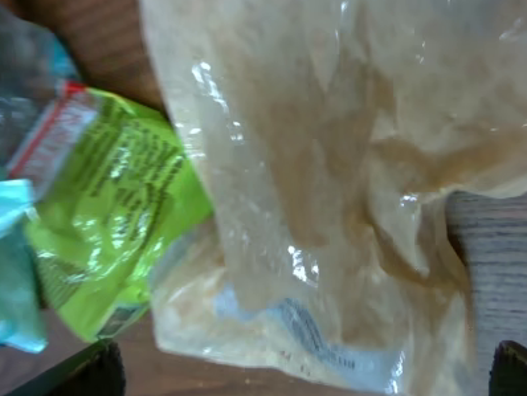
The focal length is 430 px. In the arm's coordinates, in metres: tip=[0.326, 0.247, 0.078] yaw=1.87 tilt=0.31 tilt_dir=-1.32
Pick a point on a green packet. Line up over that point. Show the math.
Green packet: at (101, 159)
Where the gripper would land: (336, 290)
Error right in the picture ≈ -0.102 m
Error up in the picture ≈ 0.019 m
Picture right, in the arm's axes = (cos(yaw), sin(yaw)) = (cos(1.87), sin(1.87)) = (-0.295, 0.956)
Picture up, in the arm's axes = (-sin(yaw), cos(yaw)) = (-0.956, -0.295)
Move = error right × picture right + error up × picture up = -0.102 × (-0.295, 0.956) + 0.019 × (-0.956, -0.295) = (0.012, -0.103) m
Goal = tip + move = (0.326, 0.247) + (0.012, -0.103) = (0.338, 0.144) m
Distance to move = √(0.012² + (-0.103)²) = 0.104 m
Lined up before moving (within 0.02 m)? 0.104 ≥ 0.02, so no
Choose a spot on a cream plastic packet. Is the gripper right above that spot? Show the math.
Cream plastic packet: at (378, 89)
Where the gripper would land: (336, 290)
Error right in the picture ≈ 0.005 m
Error up in the picture ≈ 0.052 m
Picture right, in the arm's axes = (cos(yaw), sin(yaw)) = (cos(1.87), sin(1.87)) = (-0.295, 0.956)
Picture up, in the arm's axes = (-sin(yaw), cos(yaw)) = (-0.956, -0.295)
Move = error right × picture right + error up × picture up = 0.005 × (-0.295, 0.956) + 0.052 × (-0.956, -0.295) = (-0.051, -0.011) m
Goal = tip + move = (0.326, 0.247) + (-0.051, -0.011) = (0.275, 0.236) m
Distance to move = √((-0.051)² + (-0.011)²) = 0.052 m
Lined up (within 0.02 m)? 0.052 ≥ 0.02, so no
